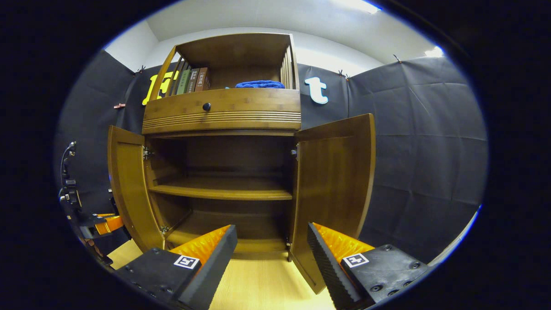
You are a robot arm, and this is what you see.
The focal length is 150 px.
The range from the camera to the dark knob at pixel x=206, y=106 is 37.4 centimeters.
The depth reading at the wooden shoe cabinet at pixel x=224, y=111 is 40.0 centimeters.
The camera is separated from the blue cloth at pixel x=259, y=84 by 49.5 centimeters.
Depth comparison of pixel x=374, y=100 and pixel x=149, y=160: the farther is pixel x=374, y=100.
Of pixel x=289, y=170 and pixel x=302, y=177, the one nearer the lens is pixel x=302, y=177.
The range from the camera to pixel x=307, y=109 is 102.9 centimeters.
